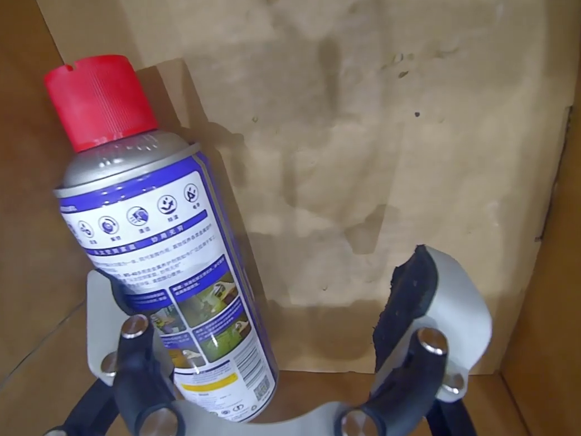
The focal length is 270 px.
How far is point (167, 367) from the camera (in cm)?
8.1
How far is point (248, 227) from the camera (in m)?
0.152
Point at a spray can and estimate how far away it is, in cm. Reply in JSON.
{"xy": [138, 199], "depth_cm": 8.9}
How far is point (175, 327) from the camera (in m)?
0.112
